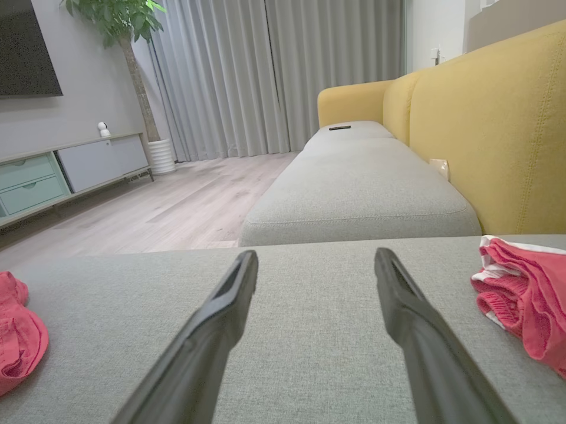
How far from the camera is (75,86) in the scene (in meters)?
2.798

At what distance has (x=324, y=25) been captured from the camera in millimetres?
3302

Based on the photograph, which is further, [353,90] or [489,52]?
[353,90]

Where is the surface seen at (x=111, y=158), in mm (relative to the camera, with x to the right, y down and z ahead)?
(-1450, -447, 2641)

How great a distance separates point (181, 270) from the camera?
1.399ft

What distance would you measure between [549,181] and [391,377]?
1.645 ft

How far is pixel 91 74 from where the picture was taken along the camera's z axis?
2.960 m

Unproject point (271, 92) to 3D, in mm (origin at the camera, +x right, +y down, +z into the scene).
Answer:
(-129, -1431, 3649)

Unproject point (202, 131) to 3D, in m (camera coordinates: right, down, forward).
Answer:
(-1.036, -1.040, 4.000)

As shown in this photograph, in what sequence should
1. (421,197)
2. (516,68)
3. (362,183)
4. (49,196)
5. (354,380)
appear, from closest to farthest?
(354,380)
(516,68)
(421,197)
(362,183)
(49,196)

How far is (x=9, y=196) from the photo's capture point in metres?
1.872

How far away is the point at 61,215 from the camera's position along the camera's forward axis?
92.26 inches

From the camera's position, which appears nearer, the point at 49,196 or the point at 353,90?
the point at 49,196

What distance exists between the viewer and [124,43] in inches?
122.74

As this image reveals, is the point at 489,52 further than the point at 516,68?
Yes

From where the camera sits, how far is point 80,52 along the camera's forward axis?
113.05 inches

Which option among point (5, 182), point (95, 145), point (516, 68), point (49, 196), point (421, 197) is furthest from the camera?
point (95, 145)

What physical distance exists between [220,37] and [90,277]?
378.1 cm

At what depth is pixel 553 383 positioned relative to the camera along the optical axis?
0.172 m

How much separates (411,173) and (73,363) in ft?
2.685

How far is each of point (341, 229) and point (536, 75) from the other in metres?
0.440

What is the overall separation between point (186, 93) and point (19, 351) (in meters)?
4.048
